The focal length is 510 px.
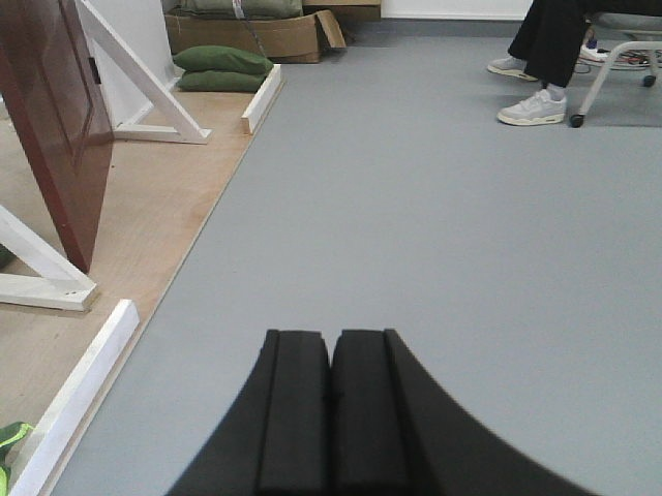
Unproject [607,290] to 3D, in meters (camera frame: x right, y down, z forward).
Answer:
(0.753, 0.160, 1.399)

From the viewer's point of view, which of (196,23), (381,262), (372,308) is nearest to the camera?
(372,308)

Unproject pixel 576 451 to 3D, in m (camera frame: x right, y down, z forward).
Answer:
(0.492, 0.438, 1.030)

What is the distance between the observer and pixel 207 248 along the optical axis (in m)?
1.571

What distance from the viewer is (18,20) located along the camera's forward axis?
120.0cm

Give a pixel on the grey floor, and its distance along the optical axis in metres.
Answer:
(434, 208), 1.734 metres

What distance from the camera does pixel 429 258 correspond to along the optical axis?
59.92 inches

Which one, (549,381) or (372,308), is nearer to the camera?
(549,381)

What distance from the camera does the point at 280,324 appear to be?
1.295m

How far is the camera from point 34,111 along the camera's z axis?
1.235 meters

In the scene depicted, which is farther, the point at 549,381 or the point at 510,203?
the point at 510,203

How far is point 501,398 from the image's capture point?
1.132 meters

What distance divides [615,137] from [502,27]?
139.7 centimetres

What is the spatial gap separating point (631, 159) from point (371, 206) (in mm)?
1049

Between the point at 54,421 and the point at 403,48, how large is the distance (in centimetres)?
274.2

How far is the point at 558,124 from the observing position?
7.305 feet

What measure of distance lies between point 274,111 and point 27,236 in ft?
4.418

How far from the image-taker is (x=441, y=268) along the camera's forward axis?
1487 mm
